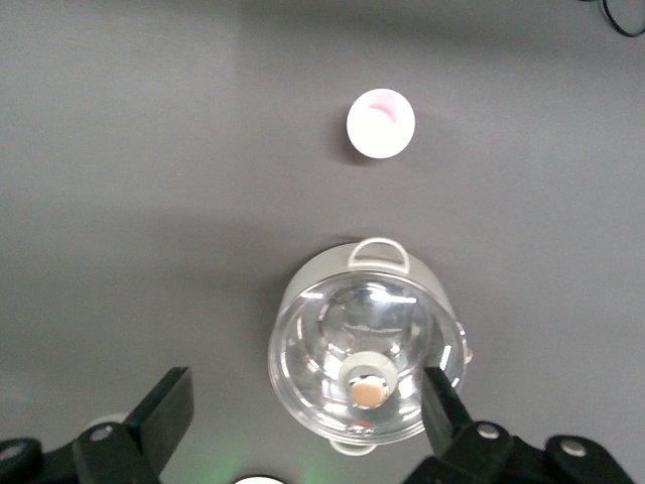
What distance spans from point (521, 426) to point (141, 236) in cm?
68.7

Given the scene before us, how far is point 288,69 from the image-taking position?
1.705 ft

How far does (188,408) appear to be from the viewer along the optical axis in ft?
0.49

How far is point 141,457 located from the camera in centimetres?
9.3

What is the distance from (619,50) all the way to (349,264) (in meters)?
0.44

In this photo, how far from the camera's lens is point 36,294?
2.048 ft

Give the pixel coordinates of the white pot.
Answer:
(369, 348)

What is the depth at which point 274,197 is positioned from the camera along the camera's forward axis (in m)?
0.56

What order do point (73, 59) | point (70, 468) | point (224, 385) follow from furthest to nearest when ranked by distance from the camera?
point (224, 385) → point (73, 59) → point (70, 468)

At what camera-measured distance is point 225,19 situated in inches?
19.96

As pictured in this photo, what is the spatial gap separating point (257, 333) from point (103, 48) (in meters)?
0.46

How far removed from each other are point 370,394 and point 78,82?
56.2cm

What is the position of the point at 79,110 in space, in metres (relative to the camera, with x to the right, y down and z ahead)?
(-0.348, -0.188, 0.546)

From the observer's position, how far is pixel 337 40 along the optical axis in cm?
50.8

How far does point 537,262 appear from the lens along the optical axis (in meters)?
0.57

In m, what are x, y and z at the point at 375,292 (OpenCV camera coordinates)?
(0.072, 0.071, 0.559)

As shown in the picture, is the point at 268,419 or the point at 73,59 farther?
the point at 268,419

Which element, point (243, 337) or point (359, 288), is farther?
point (243, 337)
